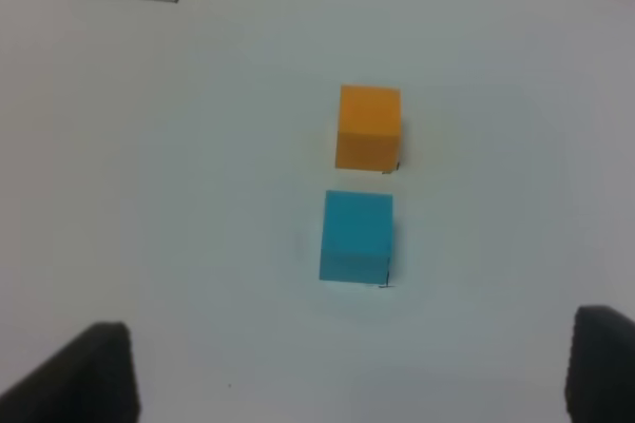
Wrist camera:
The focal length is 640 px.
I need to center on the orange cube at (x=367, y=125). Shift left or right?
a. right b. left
a

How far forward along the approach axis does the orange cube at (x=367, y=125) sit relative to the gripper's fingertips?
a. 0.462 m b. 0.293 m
b

